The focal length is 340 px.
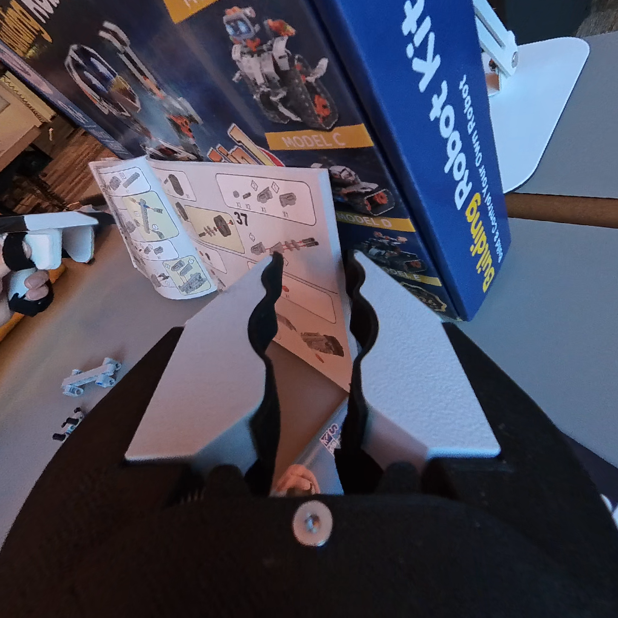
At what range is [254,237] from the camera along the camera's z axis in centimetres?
18.2

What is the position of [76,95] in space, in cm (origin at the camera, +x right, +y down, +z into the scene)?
(-14.7, -13.6, 21.3)

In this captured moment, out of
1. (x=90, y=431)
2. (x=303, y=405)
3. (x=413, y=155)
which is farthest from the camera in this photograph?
(x=303, y=405)

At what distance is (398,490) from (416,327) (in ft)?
0.146

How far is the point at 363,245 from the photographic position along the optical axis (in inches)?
6.22

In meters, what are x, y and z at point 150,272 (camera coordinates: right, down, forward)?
(-0.148, -0.036, 0.326)

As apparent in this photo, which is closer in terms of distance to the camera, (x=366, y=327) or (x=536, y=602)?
(x=536, y=602)

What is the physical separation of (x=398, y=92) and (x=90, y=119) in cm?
25.0

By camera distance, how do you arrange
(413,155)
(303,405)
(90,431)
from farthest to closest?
(303,405)
(413,155)
(90,431)

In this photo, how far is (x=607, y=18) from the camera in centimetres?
115.6

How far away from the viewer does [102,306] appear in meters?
0.422

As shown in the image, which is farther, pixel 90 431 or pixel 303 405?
pixel 303 405

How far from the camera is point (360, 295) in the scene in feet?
0.345

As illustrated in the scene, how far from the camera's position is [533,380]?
0.159m

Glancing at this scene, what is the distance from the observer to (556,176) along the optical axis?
0.200 metres

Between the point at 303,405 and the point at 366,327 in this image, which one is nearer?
the point at 366,327

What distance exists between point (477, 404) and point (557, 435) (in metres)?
0.015

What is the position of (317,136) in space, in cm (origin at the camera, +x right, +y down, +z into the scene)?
(0.3, -5.7, 10.8)

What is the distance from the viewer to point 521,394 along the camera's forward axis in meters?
0.075

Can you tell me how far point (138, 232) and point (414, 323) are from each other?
269mm

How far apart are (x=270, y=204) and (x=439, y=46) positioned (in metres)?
0.087

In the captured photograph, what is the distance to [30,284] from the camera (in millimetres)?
395

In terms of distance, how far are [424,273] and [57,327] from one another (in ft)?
1.586
